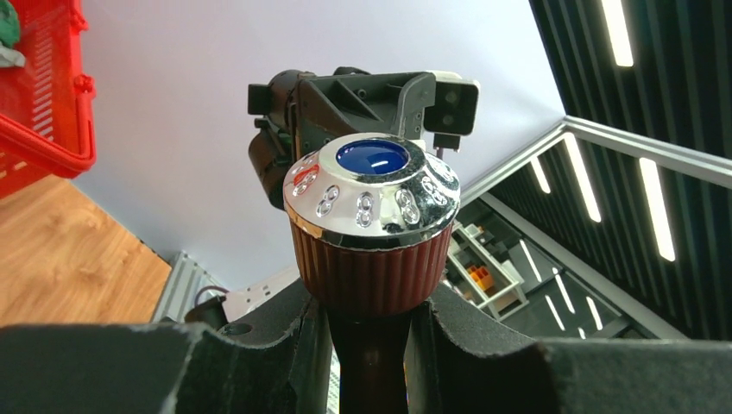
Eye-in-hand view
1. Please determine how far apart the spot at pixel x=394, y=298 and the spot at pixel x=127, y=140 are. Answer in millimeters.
~798 mm
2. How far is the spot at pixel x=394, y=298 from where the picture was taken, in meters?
Looks like 0.082 m.
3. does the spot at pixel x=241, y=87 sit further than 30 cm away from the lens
Yes.
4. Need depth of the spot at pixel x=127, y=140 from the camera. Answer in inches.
Roughly 27.8 in.
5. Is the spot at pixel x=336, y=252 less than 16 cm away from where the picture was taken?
Yes.
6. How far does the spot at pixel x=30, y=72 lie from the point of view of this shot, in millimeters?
About 437 mm from the camera.
